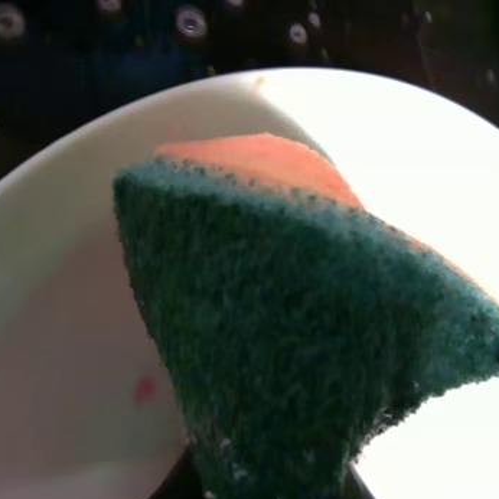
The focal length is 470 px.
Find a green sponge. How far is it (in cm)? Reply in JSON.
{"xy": [319, 322], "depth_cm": 6.2}
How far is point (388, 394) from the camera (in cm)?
6.3
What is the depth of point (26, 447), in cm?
9.1
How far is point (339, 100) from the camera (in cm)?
11.0
